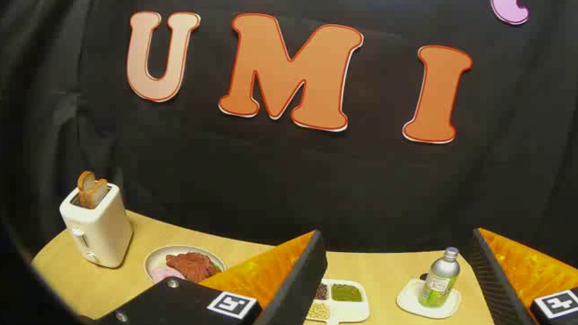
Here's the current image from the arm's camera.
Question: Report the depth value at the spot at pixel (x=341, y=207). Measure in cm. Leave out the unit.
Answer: 82.9

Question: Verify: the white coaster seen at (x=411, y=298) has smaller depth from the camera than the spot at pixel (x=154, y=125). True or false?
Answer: true

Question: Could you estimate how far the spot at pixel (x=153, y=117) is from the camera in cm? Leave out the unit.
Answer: 86.3

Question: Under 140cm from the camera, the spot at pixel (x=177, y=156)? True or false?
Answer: true

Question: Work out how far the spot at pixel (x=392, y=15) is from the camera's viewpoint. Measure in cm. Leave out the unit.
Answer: 61.8

